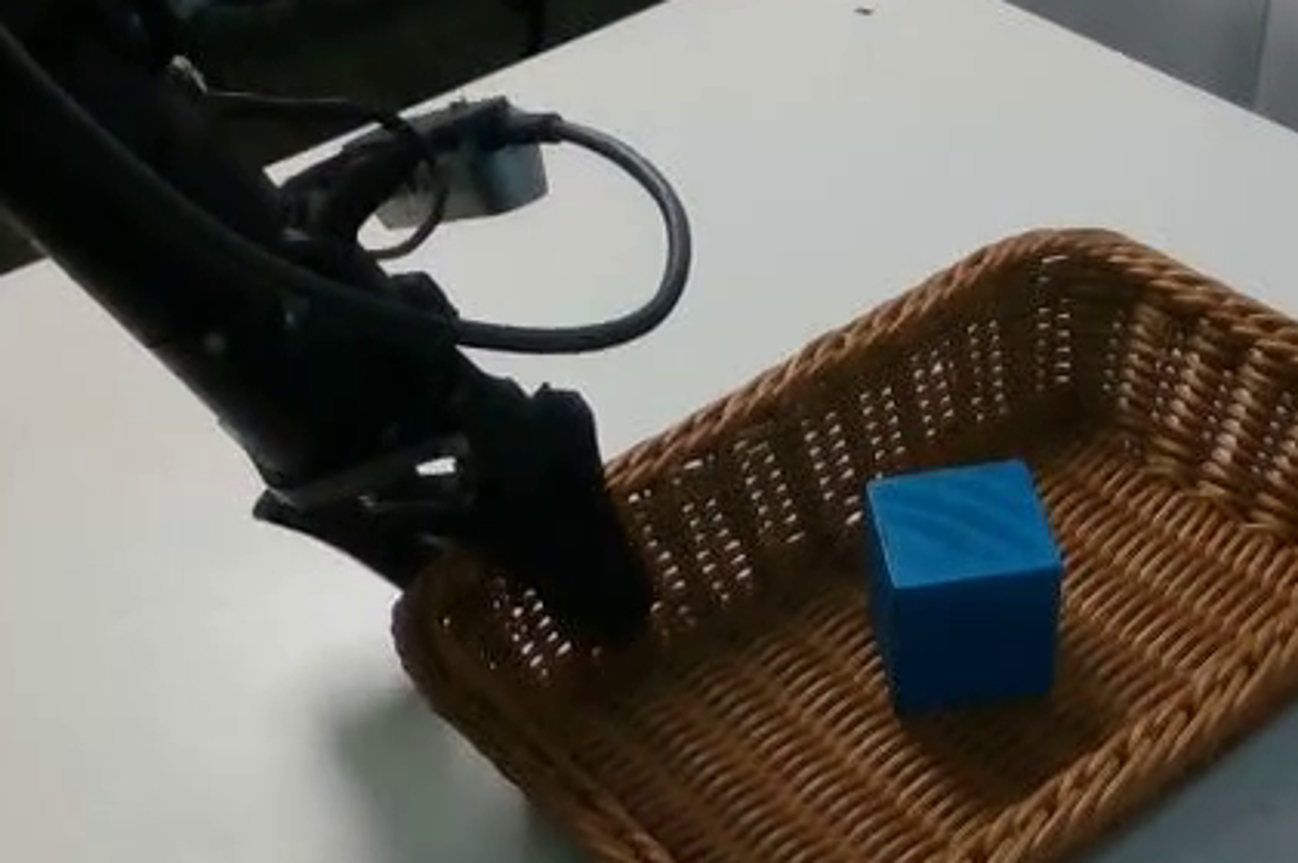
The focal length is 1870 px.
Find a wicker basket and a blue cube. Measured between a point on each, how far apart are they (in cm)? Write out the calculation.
Wicker basket: at (1259, 488), depth ≈ 62.1 cm
Blue cube: at (966, 550), depth ≈ 54.4 cm
Offset across the image ≈ 11.2 cm
Depth offset = 62.1 - 54.4 = 7.7 cm
Distance = √(offset across the image² + depth offset²) = √(11.2² + 7.7²) = 13.6 cm
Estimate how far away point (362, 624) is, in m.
0.639
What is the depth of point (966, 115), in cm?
85.5
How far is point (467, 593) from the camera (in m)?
0.558
